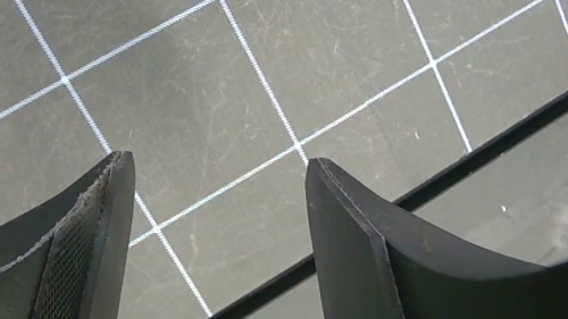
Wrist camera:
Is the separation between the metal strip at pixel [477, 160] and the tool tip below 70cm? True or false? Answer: true
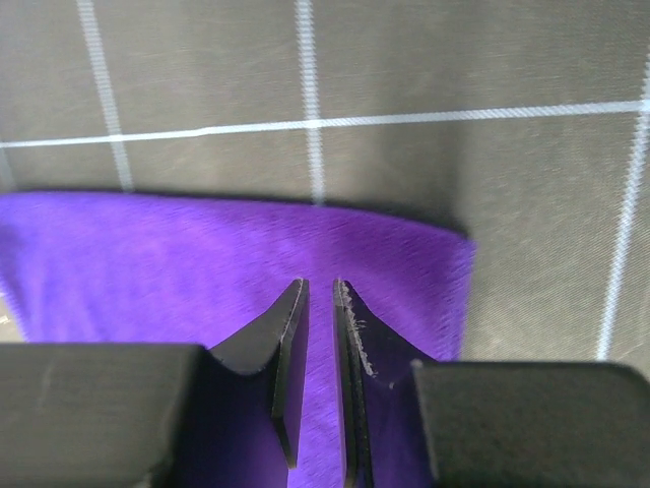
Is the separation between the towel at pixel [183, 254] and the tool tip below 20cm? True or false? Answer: true
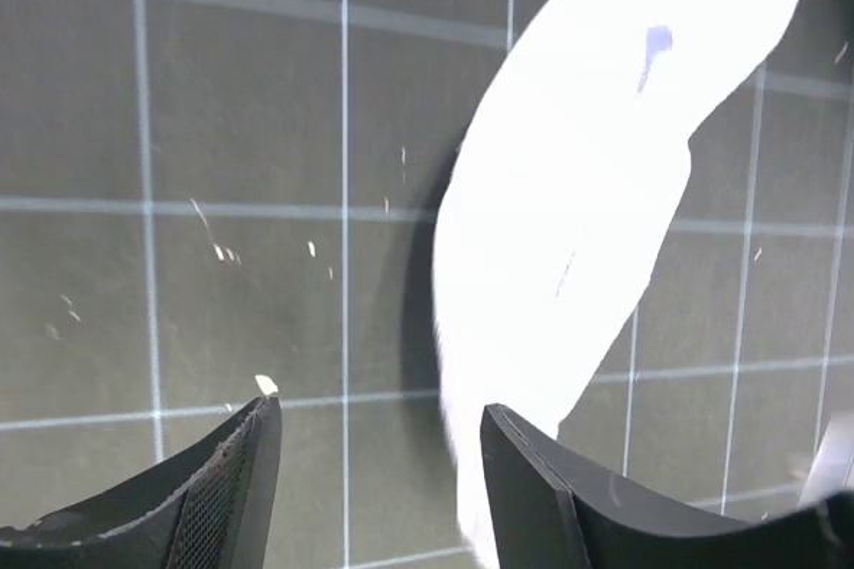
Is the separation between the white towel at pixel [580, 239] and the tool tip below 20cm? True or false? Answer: false
